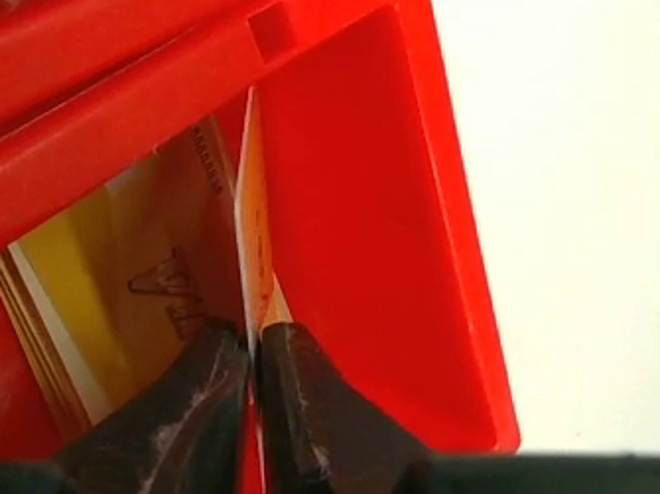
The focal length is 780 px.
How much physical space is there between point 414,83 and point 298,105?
0.03 m

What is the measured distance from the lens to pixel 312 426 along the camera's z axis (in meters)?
0.09

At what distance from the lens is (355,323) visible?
175 mm

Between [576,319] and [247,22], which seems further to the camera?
[576,319]

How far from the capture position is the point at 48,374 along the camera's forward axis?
0.549 feet

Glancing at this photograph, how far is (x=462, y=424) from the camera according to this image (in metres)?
0.17

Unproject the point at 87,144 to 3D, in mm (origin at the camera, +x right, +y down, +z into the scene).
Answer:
(-28, -12, 87)

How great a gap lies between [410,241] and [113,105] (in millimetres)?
74

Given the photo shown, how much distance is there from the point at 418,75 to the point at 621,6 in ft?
0.82

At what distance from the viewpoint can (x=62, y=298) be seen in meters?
0.16

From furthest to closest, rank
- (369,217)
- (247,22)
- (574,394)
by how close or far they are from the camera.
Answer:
(574,394) → (369,217) → (247,22)

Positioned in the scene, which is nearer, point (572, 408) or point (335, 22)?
point (335, 22)

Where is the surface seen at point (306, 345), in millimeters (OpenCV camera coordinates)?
(-4, 15, 119)

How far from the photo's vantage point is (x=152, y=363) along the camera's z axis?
0.552 feet

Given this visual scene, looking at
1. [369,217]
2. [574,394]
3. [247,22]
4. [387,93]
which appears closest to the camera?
[247,22]

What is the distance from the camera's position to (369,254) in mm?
158

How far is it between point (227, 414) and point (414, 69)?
63 mm

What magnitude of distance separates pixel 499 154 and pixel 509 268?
1.93 inches

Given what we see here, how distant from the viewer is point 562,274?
34.7 centimetres

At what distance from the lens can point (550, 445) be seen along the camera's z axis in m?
0.37

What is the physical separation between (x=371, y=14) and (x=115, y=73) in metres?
0.05

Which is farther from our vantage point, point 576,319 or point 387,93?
point 576,319

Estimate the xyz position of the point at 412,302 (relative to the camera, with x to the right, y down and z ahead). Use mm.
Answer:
(17, 12, 158)
